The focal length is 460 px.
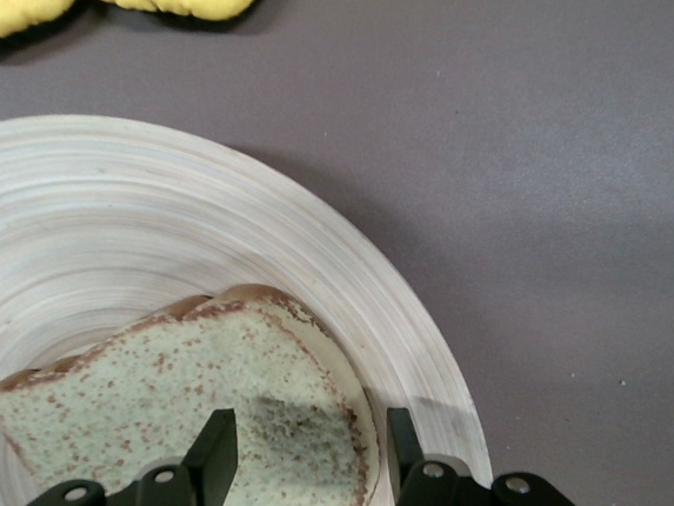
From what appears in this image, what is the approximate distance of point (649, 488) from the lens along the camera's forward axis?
0.196 meters

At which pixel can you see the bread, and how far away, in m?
(162, 393), 0.162 m

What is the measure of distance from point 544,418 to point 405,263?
0.304ft

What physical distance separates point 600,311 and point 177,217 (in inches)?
6.92

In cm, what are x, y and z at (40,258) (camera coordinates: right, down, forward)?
(-11.5, 0.2, 17.6)

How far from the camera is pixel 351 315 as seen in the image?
161mm

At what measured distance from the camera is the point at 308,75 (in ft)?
0.625

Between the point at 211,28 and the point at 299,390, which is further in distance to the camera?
the point at 211,28

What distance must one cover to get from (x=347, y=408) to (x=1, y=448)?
152 millimetres

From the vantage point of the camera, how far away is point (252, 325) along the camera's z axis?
0.520 feet

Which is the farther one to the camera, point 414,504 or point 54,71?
point 54,71

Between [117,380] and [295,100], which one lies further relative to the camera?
[295,100]

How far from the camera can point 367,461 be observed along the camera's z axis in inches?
6.36

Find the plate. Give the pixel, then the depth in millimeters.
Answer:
(138, 215), 167 millimeters

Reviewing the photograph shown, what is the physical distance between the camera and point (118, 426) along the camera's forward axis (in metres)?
0.163

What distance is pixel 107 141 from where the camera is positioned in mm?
153

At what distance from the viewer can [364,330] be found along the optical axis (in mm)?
161

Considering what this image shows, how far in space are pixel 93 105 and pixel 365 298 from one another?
0.146 m

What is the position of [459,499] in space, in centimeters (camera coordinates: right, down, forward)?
(2.9, 5.8, 10.5)
